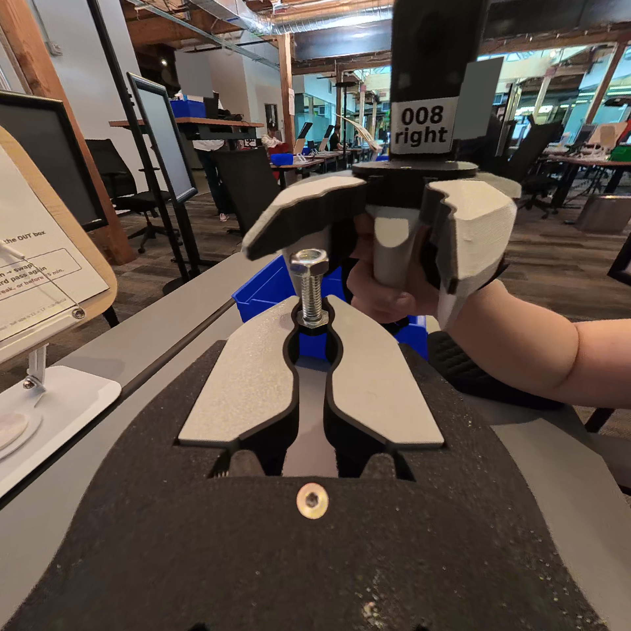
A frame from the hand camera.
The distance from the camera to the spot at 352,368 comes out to 3.3 in.
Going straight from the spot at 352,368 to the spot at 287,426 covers 1.1 in.
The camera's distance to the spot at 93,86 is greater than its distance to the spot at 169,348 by 131.6 in.
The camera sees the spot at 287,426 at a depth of 2.8 in.
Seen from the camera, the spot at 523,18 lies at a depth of 157.4 in.
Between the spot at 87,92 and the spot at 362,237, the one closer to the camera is the spot at 362,237.
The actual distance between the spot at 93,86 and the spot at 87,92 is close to 5.9 in.
